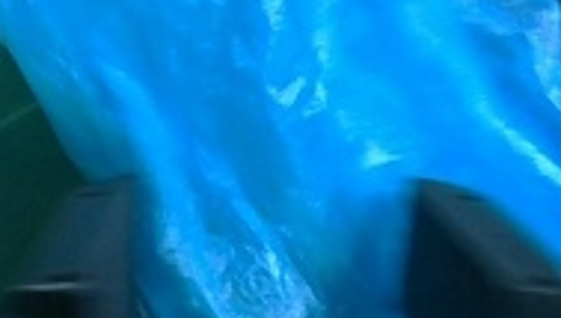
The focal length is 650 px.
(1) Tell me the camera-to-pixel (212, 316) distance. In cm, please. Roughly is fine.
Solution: 10 cm.
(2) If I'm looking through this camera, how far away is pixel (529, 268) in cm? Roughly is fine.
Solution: 8 cm.
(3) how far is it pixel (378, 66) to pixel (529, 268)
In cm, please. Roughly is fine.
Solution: 6 cm.
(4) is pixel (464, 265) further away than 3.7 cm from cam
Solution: Yes.
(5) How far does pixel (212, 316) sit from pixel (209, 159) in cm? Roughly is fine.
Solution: 3 cm.
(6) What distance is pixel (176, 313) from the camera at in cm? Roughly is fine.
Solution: 10 cm.
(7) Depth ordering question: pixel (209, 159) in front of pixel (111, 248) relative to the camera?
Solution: No.
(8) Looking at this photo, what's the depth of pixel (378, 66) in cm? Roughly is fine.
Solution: 13 cm.
